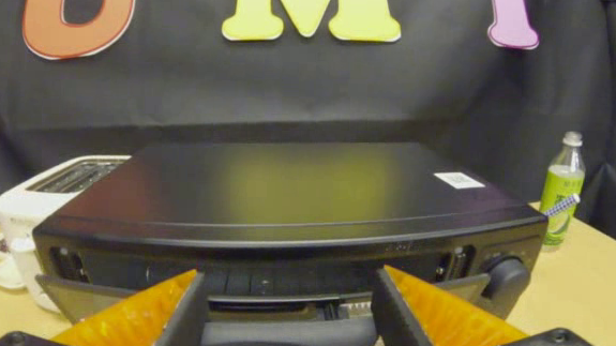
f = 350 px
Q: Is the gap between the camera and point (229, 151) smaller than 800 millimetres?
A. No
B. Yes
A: B
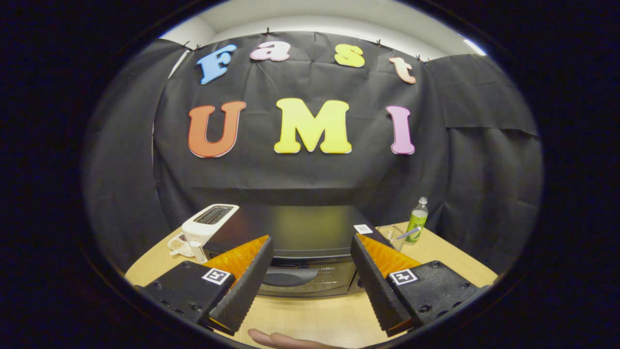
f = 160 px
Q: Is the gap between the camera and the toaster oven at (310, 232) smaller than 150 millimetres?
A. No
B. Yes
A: A
